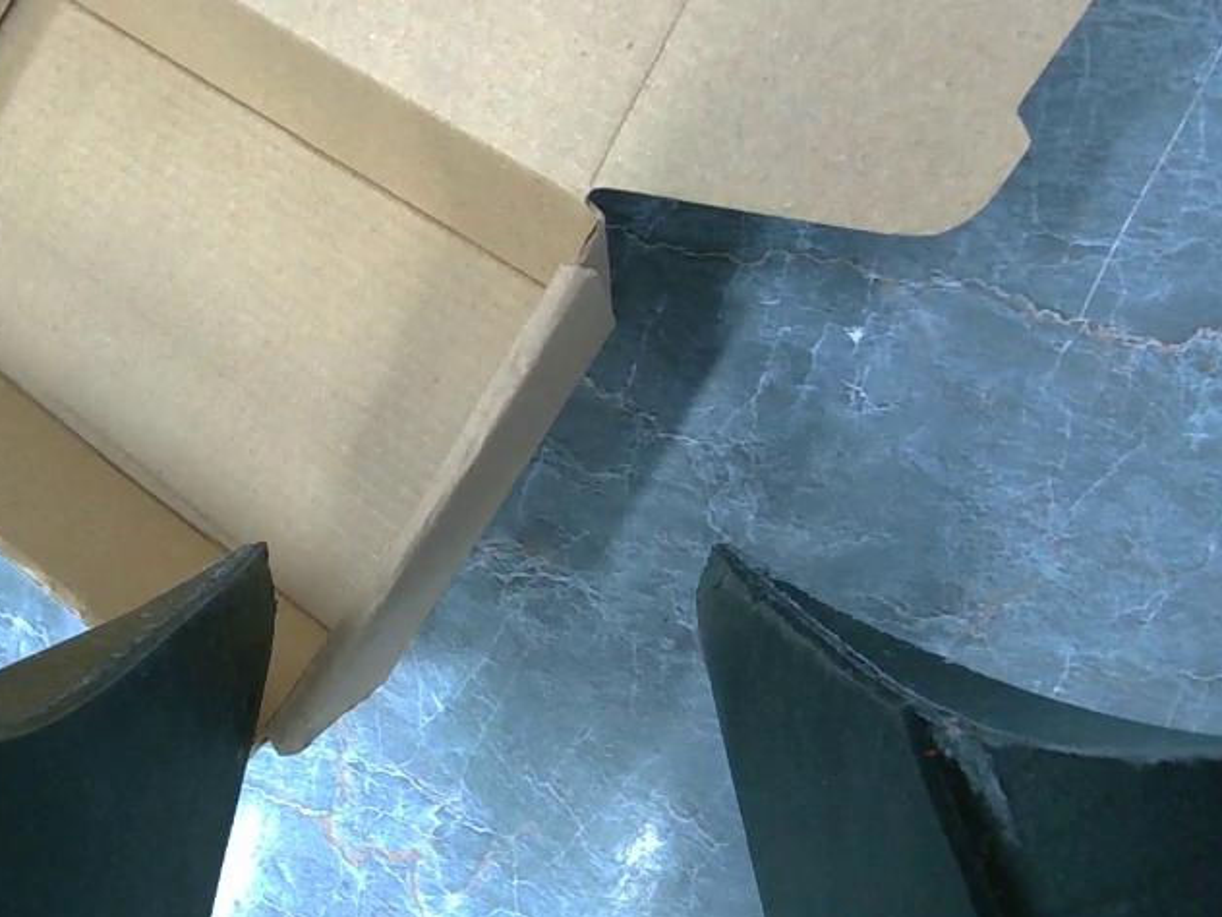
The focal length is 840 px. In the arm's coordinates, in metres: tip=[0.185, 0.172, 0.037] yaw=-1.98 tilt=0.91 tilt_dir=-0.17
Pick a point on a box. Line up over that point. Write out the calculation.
Box: at (157, 256)
Going straight down, the gripper lands at: (527, 543)
Error right in the image ~ -0.093 m
Error up in the image ~ 0.068 m
Image right, in the arm's axes = (cos(yaw), sin(yaw)) = (cos(-1.98), sin(-1.98)) = (-0.398, -0.917)
Image up, in the arm's axes = (-sin(yaw), cos(yaw)) = (0.917, -0.398)
Move = error right * image right + error up * image up = -0.093 * (-0.398, -0.917) + 0.068 * (0.917, -0.398) = (0.099, 0.058) m
Target = tip + move = (0.185, 0.172) + (0.099, 0.058) = (0.284, 0.230) m
Distance to move = sqrt(0.099**2 + 0.058**2) = 0.115 m
Lined up before moving (within 0.02 m)? 0.115 >= 0.02, so no
